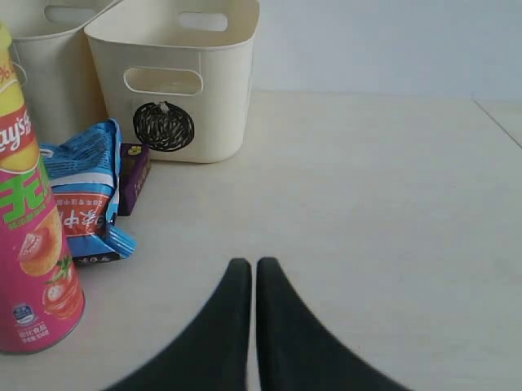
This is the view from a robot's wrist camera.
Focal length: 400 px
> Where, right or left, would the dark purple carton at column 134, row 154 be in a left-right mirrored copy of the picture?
right
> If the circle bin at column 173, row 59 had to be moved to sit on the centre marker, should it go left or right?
right
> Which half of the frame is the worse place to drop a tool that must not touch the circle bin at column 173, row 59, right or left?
left
